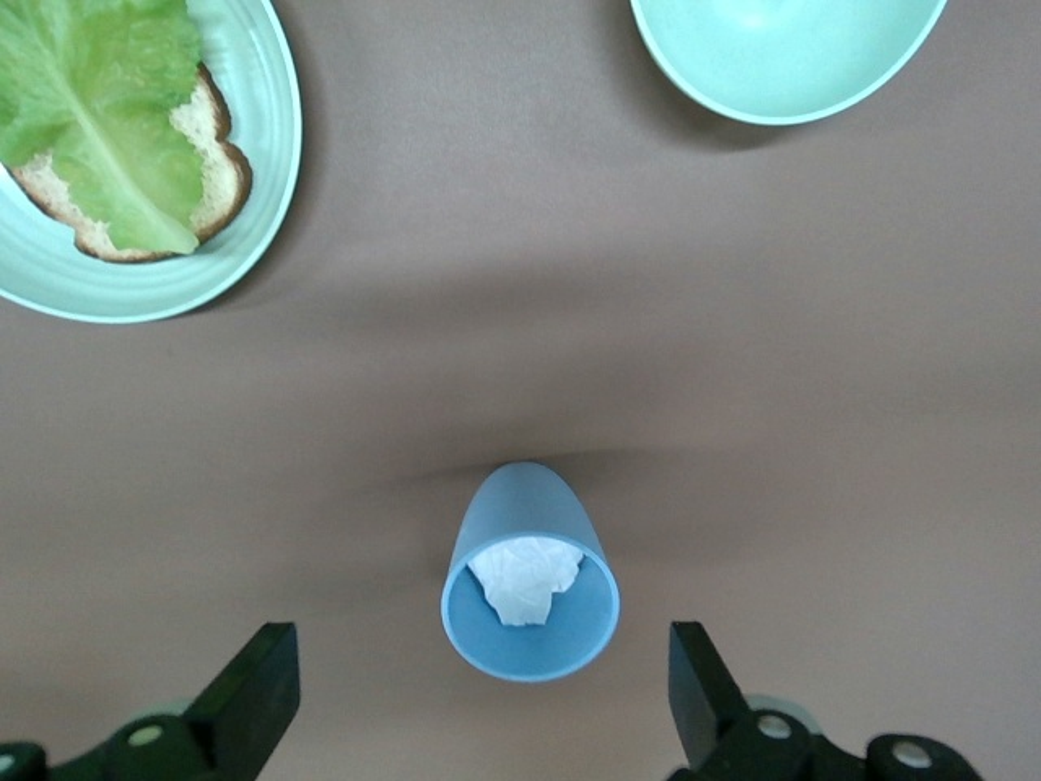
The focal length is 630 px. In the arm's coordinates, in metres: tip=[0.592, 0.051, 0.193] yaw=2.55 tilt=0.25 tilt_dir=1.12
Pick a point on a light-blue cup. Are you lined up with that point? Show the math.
Light-blue cup: pixel (522, 500)
Going straight down, the gripper lands at: (493, 391)
Gap right in the image: about 0.013 m
Gap up in the image: about -0.034 m
Image right, in the arm's axes = (cos(yaw), sin(yaw)) = (cos(2.55), sin(2.55)) = (-0.830, 0.558)
Image up, in the arm's axes = (-sin(yaw), cos(yaw)) = (-0.558, -0.830)
Move = gap right * image right + gap up * image up = 0.013 * (-0.830, 0.558) + (-0.034) * (-0.558, -0.830) = (0.008, 0.035) m
Goal = tip + move = (0.592, 0.051) + (0.008, 0.035) = (0.600, 0.086) m
Distance to move = sqrt(0.008^2 + 0.035^2) = 0.036 m
Lined up (within 0.02 m)? 0.036 >= 0.02, so no
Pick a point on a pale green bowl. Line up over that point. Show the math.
Pale green bowl: pixel (760, 61)
Going straight down, the gripper lands at: (493, 391)
Gap right in the image: about 0.130 m
Gap up in the image: about 0.163 m
Image right, in the arm's axes = (cos(yaw), sin(yaw)) = (cos(2.55), sin(2.55)) = (-0.830, 0.558)
Image up, in the arm's axes = (-sin(yaw), cos(yaw)) = (-0.558, -0.830)
Move = gap right * image right + gap up * image up = 0.130 * (-0.830, 0.558) + 0.163 * (-0.558, -0.830) = (-0.199, -0.063) m
Goal = tip + move = (0.592, 0.051) + (-0.199, -0.063) = (0.393, -0.012) m
Distance to move = sqrt((-0.199)^2 + (-0.063)^2) = 0.209 m
Lined up before moving (within 0.02 m)? 0.209 >= 0.02, so no
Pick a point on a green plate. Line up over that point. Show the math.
Green plate: pixel (44, 275)
Going straight down, the gripper lands at: (493, 391)
Gap right in the image: about -0.220 m
Gap up in the image: about 0.073 m
Image right, in the arm's axes = (cos(yaw), sin(yaw)) = (cos(2.55), sin(2.55)) = (-0.830, 0.558)
Image up, in the arm's axes = (-sin(yaw), cos(yaw)) = (-0.558, -0.830)
Move = gap right * image right + gap up * image up = -0.220 * (-0.830, 0.558) + 0.073 * (-0.558, -0.830) = (0.142, -0.183) m
Goal = tip + move = (0.592, 0.051) + (0.142, -0.183) = (0.734, -0.132) m
Distance to move = sqrt(0.142^2 + (-0.183)^2) = 0.232 m
Lined up before moving (within 0.02 m)? 0.232 >= 0.02, so no
